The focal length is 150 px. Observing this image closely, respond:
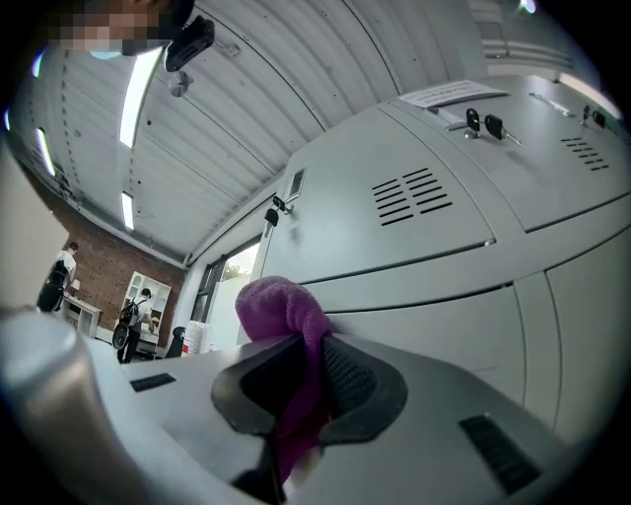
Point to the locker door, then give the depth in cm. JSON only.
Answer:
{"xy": [434, 330], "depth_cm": 7.3}

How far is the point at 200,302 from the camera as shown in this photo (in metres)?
2.571

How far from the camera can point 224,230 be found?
2109mm

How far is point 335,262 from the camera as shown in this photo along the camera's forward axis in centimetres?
14.5

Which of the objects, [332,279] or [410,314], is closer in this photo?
[410,314]

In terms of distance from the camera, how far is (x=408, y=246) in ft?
0.353

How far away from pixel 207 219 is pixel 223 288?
118.8 centimetres

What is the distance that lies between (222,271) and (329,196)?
2837mm

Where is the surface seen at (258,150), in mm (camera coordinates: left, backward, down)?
(571, -1287, -1099)

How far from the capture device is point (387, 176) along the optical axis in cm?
15.1

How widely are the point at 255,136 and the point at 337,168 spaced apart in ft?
4.980

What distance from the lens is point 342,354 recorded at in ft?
0.252

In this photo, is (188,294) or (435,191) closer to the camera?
(435,191)

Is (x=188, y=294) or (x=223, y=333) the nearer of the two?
(x=223, y=333)

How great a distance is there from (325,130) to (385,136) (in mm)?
1360

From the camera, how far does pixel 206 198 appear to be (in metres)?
1.785

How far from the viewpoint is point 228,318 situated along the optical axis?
171.2 cm

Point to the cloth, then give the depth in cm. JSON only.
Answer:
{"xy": [285, 314], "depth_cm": 10.3}

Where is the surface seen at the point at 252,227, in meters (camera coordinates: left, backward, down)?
(0.832, -1.912, -0.405)
